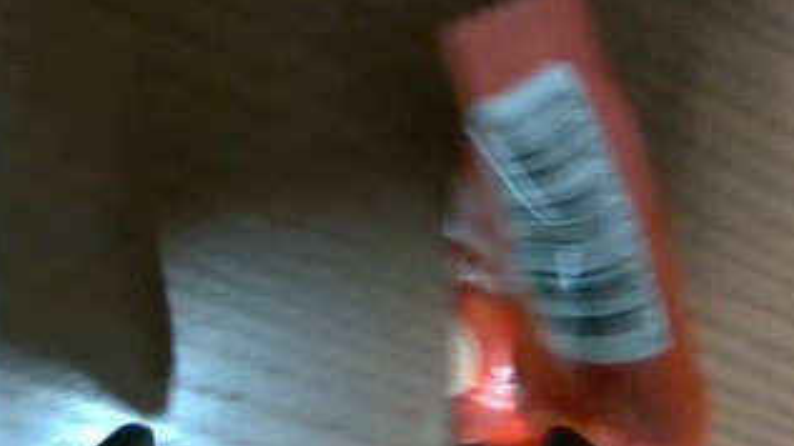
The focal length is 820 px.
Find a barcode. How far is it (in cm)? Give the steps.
Location: (584, 261)
Endpoints: (524, 83), (615, 361)
Apparent size = √((615 − 524)² + (361 − 83)²) = 293 px
Physical size ≈ 3.4 cm
Distance = focal length × physical size ÷ apparent size = 820 × 3.4 ÷ 293 = 9.5 cm
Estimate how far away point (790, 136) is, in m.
0.110
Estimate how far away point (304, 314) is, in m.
0.104
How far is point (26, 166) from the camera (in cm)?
9.1
